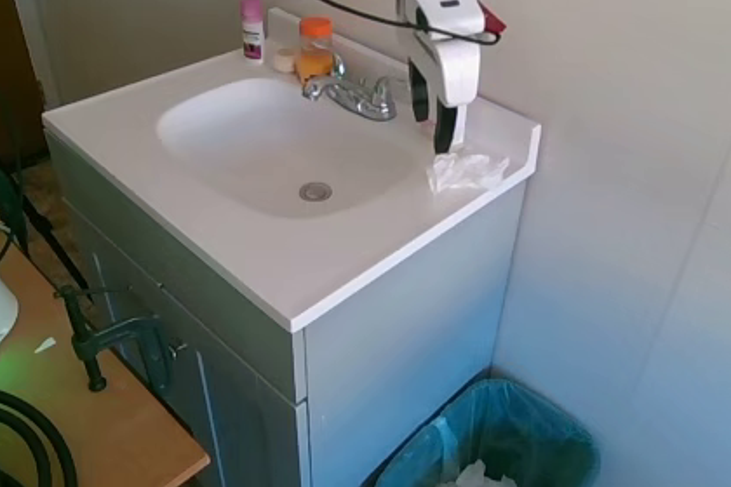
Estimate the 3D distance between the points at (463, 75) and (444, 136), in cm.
11.5
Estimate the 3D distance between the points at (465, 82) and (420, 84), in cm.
15.6
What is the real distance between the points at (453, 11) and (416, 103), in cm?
20.2
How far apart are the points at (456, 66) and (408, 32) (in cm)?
14.4
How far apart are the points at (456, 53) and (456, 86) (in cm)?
3.7
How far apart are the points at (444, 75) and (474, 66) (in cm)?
3.5
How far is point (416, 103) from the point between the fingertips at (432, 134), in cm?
5.0
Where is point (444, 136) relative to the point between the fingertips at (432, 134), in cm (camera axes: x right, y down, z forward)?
1.1, 0.7, -5.7
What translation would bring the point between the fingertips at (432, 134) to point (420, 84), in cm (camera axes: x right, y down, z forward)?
-1.6, -6.7, -0.3
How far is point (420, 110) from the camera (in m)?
0.927
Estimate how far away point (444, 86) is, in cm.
75.3
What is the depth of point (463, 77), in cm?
75.1
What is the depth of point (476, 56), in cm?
74.5
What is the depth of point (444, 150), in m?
0.866
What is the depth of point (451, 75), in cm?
74.7
